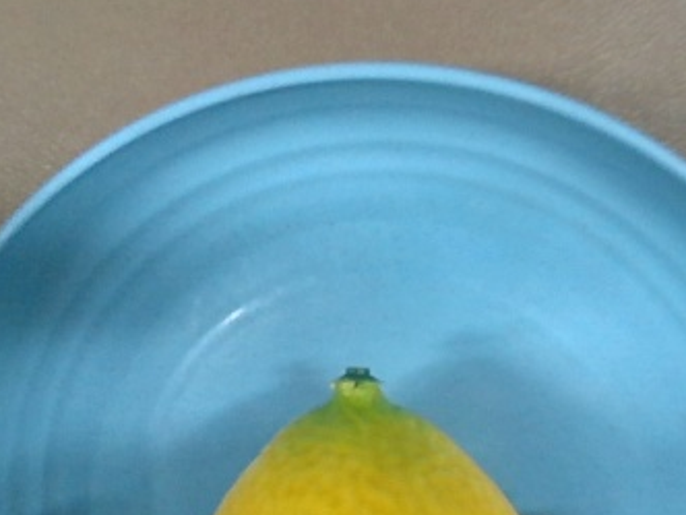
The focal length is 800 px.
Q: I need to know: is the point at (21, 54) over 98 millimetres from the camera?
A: Yes
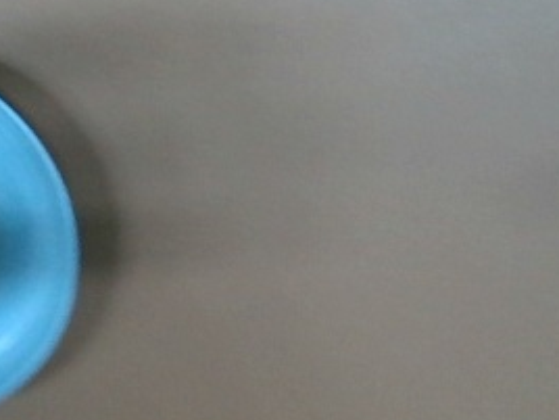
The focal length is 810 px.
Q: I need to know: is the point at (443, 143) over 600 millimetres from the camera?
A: No
